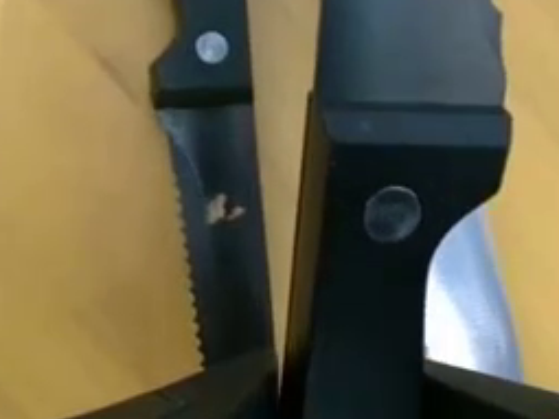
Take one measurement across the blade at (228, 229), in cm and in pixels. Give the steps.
Physical size ≈ 1.6 cm
Edge pixels: (184, 238), (262, 223)
Size in the image = √((262 - 184)² + (238 - 223)²) = 79 px
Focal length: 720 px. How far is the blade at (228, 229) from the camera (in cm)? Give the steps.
Depth = focal length · physical size / size in the image = 720 · 1.6 / 79 = 14.6 cm
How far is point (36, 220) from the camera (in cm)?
14.5
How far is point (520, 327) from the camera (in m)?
0.172
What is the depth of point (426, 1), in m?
0.070
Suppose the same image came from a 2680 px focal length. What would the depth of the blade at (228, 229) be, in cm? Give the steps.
Depth = focal length · physical size / size in the image = 2680 · 1.6 / 79 = 54.3 cm
